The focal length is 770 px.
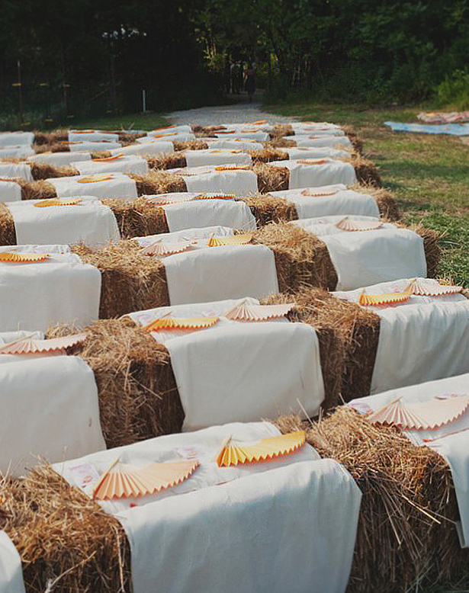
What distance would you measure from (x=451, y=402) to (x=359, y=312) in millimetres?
714

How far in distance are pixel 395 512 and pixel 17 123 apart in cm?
1750

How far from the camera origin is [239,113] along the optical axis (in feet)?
69.8

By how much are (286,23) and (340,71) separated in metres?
2.92

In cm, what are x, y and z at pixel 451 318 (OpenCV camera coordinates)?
(91, 9, 322)

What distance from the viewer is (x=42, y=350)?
2.68 m

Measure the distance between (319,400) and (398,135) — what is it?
12348 millimetres

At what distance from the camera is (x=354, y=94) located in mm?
22016

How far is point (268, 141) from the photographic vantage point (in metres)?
8.05

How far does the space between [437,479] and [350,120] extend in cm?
1589

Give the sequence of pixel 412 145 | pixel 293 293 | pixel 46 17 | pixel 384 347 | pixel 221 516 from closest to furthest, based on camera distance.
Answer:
pixel 221 516, pixel 384 347, pixel 293 293, pixel 412 145, pixel 46 17

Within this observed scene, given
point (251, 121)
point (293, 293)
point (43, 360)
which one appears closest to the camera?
point (43, 360)

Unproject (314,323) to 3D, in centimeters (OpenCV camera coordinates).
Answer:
(31, 10, 298)

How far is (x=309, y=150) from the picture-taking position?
274 inches

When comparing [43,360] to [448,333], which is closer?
[43,360]

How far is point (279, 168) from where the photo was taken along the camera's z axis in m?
6.00

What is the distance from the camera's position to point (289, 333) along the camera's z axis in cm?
288

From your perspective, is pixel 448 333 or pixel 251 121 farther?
pixel 251 121

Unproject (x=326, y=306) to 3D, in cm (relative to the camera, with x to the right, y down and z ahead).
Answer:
(38, 4, 318)

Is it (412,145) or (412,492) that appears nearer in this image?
(412,492)

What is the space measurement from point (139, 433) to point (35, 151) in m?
5.74

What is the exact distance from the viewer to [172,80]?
24250mm

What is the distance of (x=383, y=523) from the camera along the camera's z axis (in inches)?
83.7
